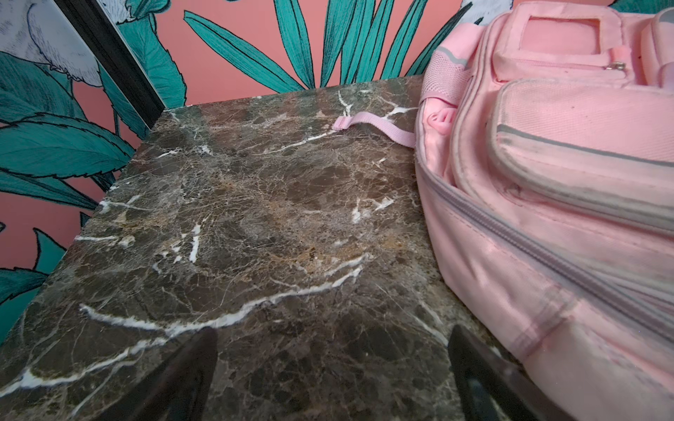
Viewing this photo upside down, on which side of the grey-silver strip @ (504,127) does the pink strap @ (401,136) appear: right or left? Right.
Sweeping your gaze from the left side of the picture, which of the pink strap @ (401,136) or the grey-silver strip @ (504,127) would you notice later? The grey-silver strip.
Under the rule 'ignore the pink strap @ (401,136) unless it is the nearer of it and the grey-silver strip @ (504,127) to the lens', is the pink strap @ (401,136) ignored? Yes.
